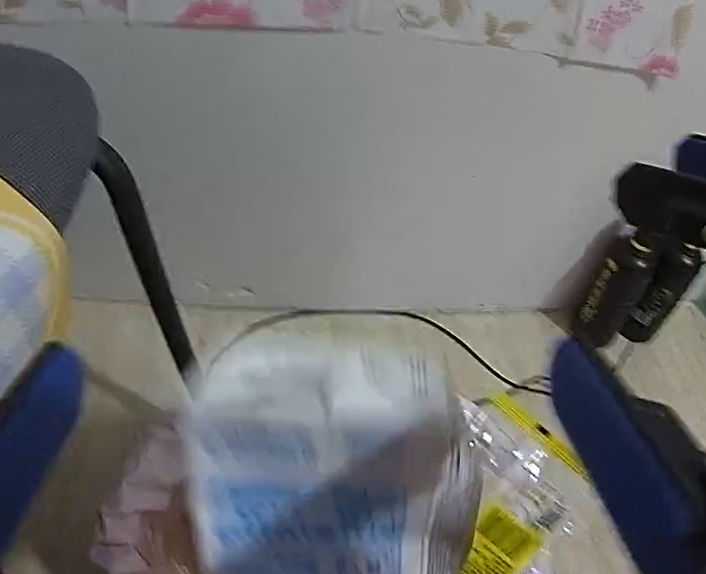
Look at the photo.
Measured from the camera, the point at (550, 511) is 14.5 inches away.
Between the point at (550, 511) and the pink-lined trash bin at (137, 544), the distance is 10.5 inches.
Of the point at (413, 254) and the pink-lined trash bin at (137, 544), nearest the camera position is the pink-lined trash bin at (137, 544).
